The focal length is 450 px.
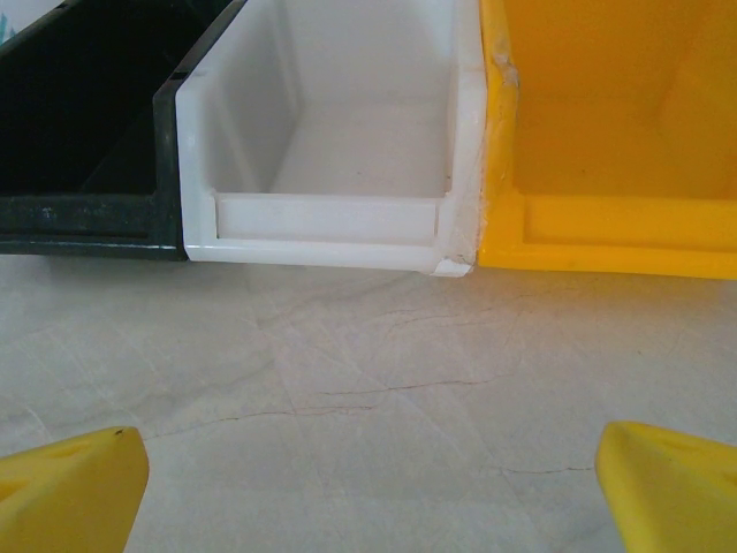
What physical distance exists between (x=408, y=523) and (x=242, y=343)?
0.321 ft

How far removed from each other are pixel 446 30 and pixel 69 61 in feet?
0.727

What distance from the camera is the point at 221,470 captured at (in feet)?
0.528

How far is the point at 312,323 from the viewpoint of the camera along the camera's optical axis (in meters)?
0.199

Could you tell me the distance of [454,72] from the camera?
0.620ft

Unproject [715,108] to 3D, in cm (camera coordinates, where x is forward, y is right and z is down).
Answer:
(22.0, 17.3, -8.3)

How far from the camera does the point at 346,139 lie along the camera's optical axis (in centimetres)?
28.9

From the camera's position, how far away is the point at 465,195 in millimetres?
167

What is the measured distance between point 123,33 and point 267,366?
249mm

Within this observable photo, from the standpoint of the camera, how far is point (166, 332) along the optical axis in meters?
0.203

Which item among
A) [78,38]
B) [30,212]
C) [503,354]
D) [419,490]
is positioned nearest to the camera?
[419,490]

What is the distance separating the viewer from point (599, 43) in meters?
0.262

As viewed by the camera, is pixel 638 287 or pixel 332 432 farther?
pixel 638 287

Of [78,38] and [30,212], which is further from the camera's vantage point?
[78,38]

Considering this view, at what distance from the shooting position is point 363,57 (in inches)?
11.33

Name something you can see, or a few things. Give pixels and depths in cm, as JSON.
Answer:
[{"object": "black bin", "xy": [81, 218], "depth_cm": 19.9}]

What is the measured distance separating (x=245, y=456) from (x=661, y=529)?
130mm

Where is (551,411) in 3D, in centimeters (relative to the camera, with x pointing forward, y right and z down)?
(16.4, 6.9, 4.9)
